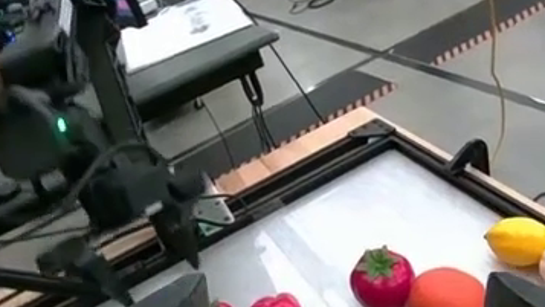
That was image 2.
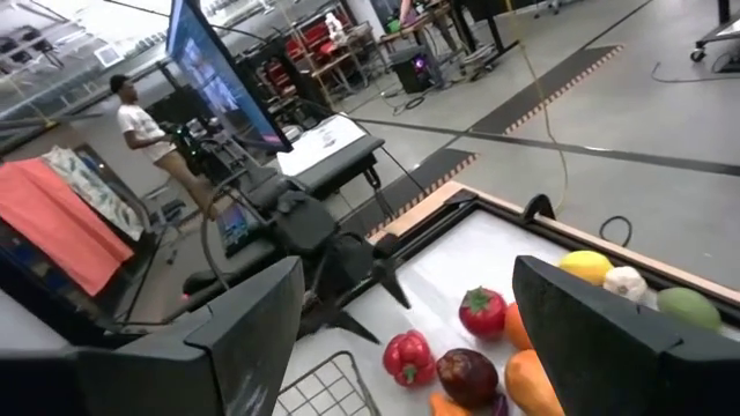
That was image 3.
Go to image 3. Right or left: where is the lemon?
right

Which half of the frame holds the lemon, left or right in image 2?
right

